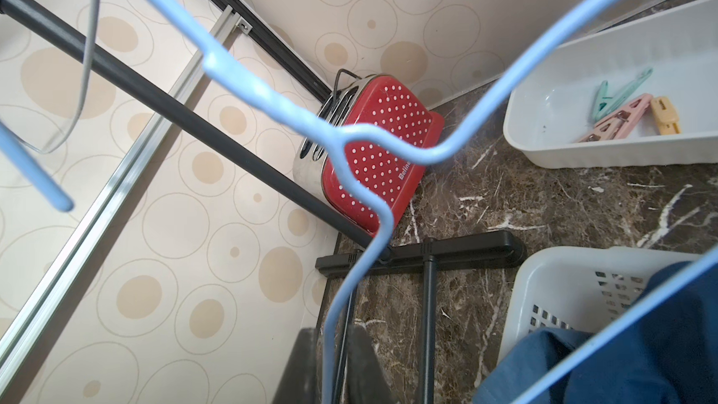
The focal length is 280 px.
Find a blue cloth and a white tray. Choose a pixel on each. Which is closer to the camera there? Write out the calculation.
Blue cloth: at (658, 381), depth ≈ 17.4 cm
White tray: at (543, 120), depth ≈ 42.2 cm
Comparison: 17.4 < 42.2
Answer: blue cloth
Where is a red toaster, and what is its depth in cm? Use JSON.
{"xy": [378, 101], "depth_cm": 48.4}
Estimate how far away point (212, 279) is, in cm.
50.4
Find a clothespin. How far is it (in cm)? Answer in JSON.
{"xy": [607, 103], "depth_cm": 35.8}
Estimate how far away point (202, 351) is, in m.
0.47
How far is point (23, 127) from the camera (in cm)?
38.0
